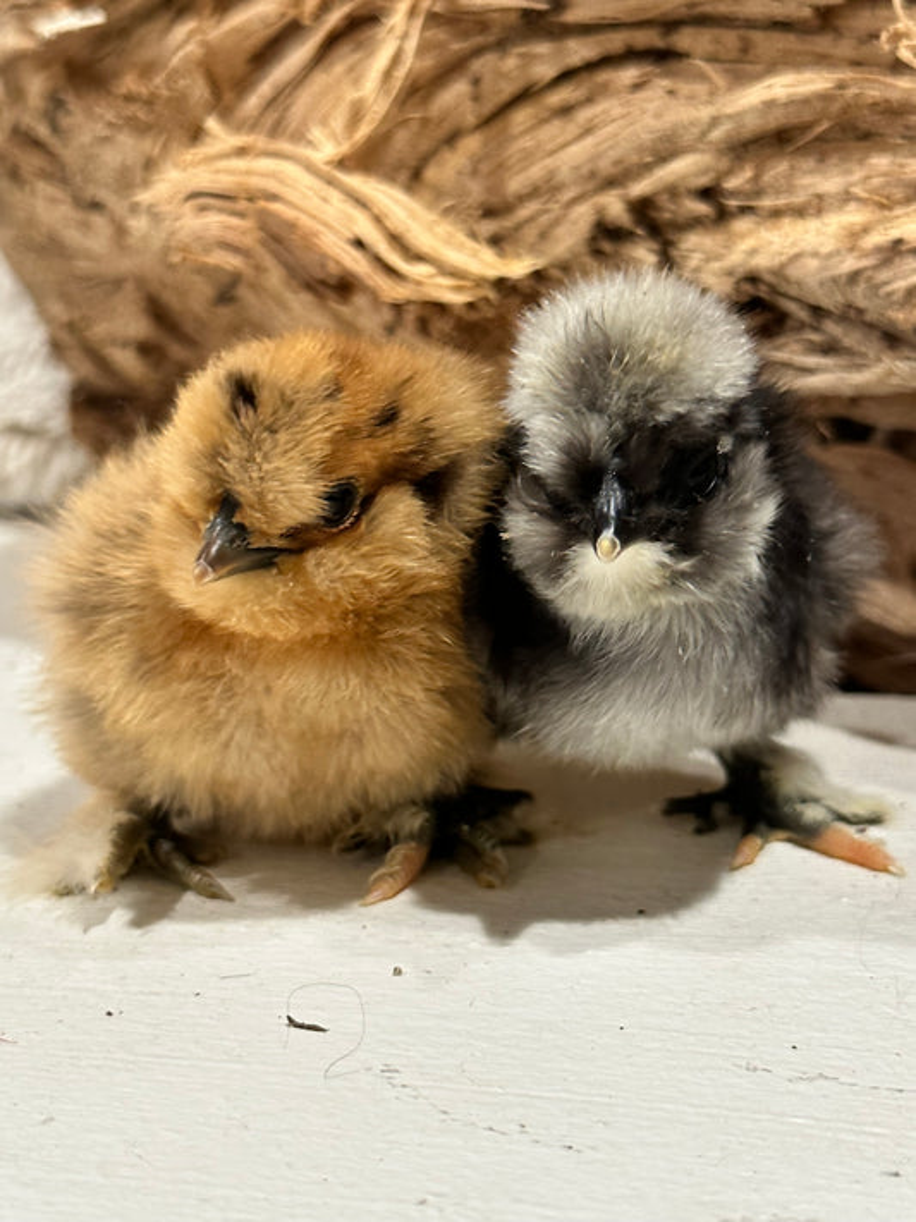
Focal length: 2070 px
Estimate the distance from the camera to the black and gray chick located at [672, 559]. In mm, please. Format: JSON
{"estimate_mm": 259}
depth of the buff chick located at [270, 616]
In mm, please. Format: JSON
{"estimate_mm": 263}
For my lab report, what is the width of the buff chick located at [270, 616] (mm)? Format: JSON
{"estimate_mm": 63}
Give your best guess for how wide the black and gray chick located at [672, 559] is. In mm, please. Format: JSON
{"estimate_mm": 49}
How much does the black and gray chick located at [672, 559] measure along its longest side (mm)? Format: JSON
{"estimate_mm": 77}
